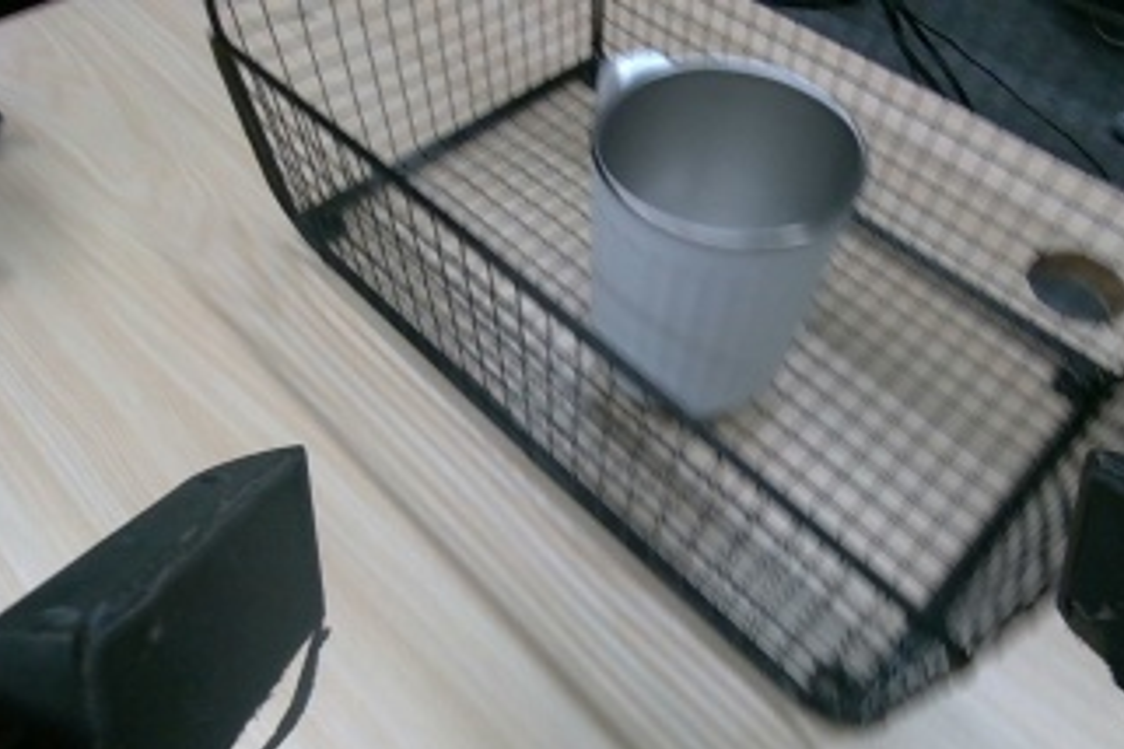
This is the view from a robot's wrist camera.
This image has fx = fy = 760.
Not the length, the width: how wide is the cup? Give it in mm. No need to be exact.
71 millimetres

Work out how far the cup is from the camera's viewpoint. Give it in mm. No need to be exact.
270 millimetres

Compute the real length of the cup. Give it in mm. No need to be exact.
123 millimetres

